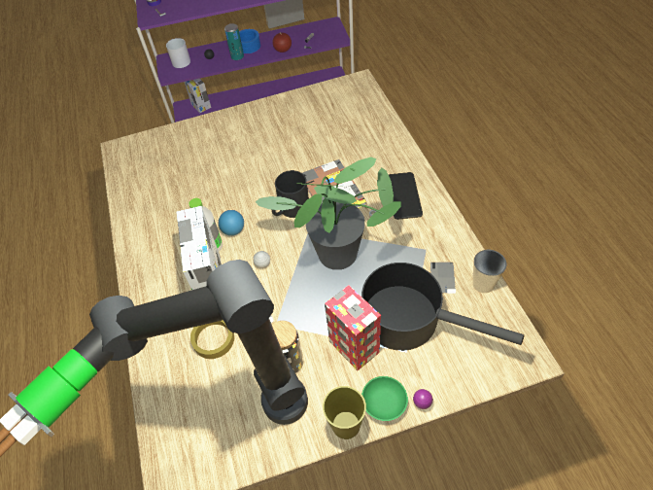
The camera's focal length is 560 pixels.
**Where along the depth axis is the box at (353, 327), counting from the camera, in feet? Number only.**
3.5

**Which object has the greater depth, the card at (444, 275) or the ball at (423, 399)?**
card

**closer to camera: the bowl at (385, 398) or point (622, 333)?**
bowl at (385, 398)

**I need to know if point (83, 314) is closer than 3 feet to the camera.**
no

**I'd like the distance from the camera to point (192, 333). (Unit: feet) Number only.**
4.1

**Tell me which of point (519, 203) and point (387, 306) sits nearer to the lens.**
point (387, 306)

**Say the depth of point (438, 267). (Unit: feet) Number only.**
4.4

